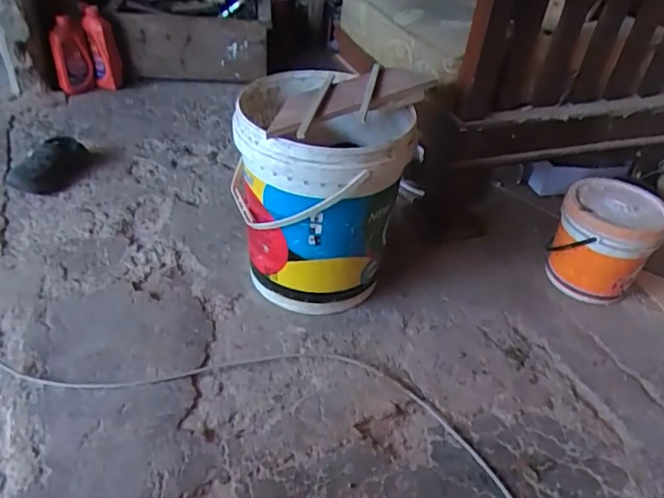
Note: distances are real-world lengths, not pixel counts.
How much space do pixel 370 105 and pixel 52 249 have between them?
2.325ft

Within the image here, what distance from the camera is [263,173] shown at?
86.1cm

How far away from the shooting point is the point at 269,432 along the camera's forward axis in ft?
2.75

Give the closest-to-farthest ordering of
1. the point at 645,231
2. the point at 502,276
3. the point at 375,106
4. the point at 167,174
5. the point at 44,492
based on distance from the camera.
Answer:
the point at 44,492 < the point at 375,106 < the point at 645,231 < the point at 502,276 < the point at 167,174

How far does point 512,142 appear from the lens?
113.4 centimetres

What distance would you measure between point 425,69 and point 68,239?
2.692ft

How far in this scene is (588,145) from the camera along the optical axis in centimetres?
126.6

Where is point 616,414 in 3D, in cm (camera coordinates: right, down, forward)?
(49.1, 28.5, 93.0)

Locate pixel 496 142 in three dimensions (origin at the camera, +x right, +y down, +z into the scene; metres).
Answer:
(0.343, -0.223, 1.129)

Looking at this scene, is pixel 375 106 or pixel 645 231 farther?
pixel 645 231

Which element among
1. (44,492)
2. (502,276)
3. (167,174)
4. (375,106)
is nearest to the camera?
(44,492)

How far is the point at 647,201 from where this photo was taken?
1.08m

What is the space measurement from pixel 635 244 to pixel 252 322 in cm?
74.4

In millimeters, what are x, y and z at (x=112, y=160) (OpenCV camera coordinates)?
(-558, -224, 1384)

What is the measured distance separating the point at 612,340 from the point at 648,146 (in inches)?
22.62

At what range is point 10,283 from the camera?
1.03m

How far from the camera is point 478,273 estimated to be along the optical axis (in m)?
1.18

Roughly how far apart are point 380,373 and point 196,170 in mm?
739

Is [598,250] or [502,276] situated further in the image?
[502,276]

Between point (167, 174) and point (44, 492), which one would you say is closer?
point (44, 492)

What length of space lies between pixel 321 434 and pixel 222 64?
1329 mm

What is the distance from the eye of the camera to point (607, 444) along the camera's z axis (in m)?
0.88

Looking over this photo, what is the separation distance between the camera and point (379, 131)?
95.6cm
